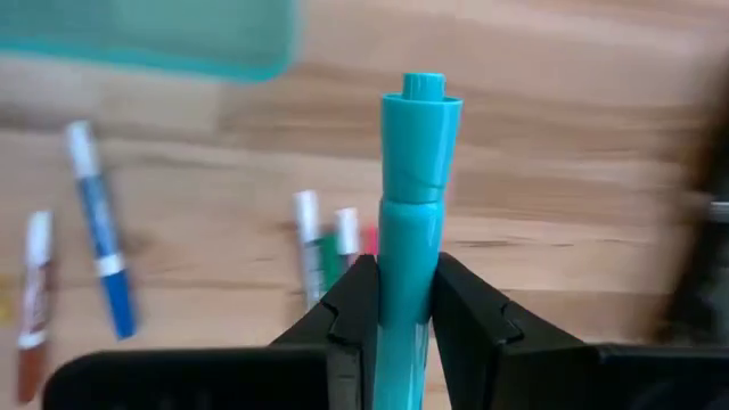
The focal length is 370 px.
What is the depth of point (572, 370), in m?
0.04
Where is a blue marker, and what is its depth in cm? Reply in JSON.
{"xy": [82, 147], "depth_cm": 20.0}
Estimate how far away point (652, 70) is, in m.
0.24
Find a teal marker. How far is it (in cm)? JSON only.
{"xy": [422, 113], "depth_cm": 7.7}
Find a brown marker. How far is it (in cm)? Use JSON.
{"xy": [39, 246], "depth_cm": 21.3}
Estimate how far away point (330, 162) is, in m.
0.23
